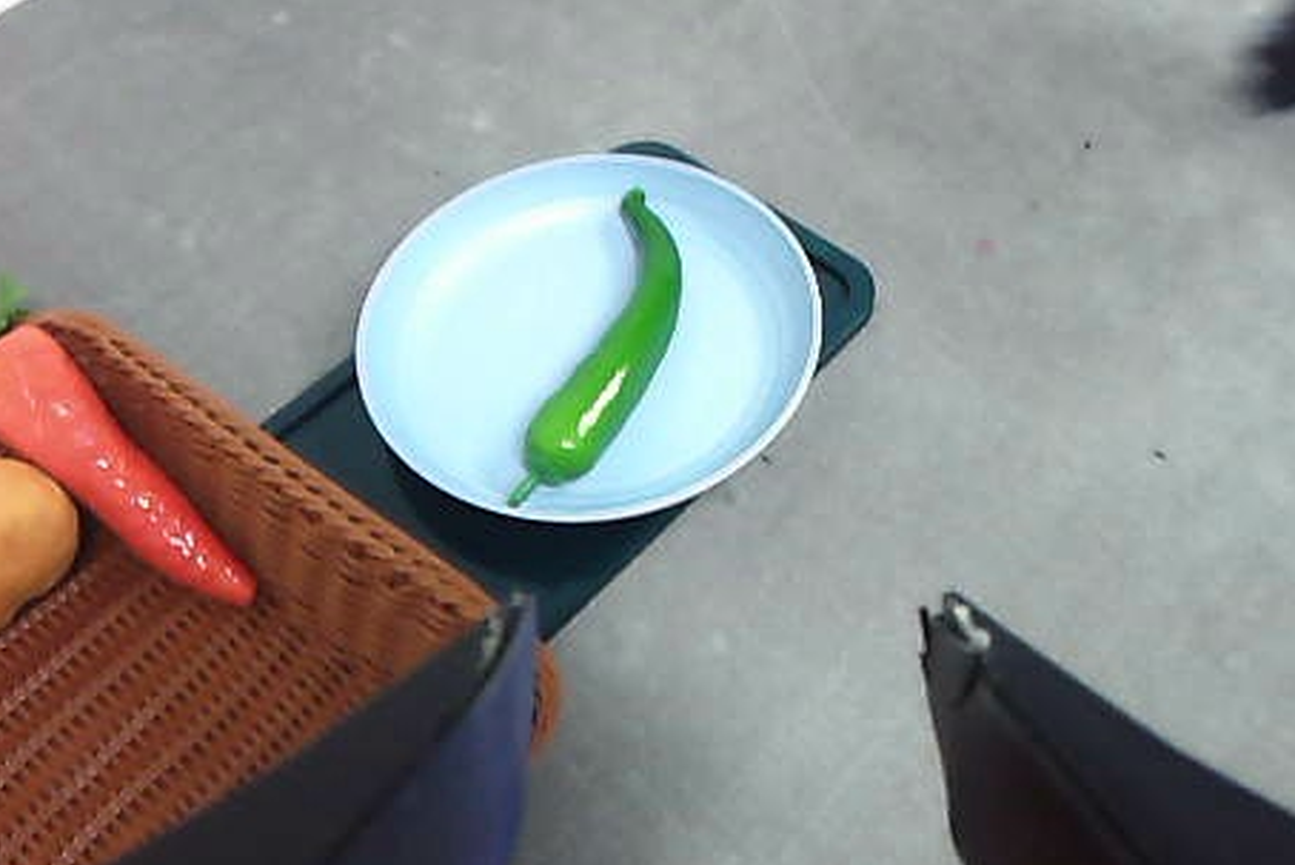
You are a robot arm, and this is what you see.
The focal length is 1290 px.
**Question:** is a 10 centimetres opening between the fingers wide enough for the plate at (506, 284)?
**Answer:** no

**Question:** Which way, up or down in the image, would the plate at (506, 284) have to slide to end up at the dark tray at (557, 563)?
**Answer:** down

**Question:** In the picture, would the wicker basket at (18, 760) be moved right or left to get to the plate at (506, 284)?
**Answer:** right

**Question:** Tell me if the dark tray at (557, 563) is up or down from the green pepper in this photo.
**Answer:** down

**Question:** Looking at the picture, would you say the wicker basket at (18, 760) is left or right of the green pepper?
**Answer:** left

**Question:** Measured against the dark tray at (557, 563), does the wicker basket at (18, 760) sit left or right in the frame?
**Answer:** left

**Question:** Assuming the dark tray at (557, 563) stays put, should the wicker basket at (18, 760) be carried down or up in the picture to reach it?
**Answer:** up

